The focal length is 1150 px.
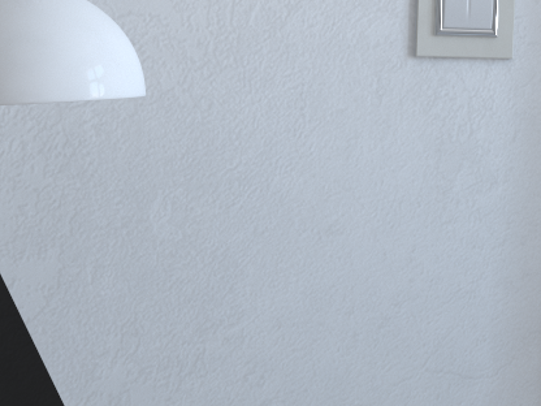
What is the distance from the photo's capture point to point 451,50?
136 cm

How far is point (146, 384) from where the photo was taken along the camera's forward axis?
53.2 inches

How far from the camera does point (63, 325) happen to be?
133cm

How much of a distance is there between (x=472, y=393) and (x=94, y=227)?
1.67 ft

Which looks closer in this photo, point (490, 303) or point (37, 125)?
point (37, 125)

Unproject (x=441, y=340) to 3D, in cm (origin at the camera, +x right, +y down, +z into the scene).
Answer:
(21, 17, 141)

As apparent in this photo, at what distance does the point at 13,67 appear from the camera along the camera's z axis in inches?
37.8

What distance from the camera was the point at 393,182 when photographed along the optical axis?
1374 millimetres

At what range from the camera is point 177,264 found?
134 cm

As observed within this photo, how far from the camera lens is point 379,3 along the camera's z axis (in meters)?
1.34

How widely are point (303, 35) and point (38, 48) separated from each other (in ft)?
1.44

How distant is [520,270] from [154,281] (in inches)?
17.7

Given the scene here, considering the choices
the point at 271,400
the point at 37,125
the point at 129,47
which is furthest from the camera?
the point at 271,400

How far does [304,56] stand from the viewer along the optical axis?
4.38 feet

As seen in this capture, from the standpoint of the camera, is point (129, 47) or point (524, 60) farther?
point (524, 60)

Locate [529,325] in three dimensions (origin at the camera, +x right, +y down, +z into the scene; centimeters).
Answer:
(32, 15, 143)

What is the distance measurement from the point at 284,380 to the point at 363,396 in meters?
0.10

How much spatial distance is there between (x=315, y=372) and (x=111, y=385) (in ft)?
0.79

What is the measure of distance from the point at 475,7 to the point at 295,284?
39cm

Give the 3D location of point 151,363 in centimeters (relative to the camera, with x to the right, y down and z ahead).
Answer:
(-14, 19, 135)

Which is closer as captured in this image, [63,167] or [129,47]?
[129,47]

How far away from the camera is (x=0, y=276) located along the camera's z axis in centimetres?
131

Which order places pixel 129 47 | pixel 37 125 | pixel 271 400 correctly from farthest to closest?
1. pixel 271 400
2. pixel 37 125
3. pixel 129 47
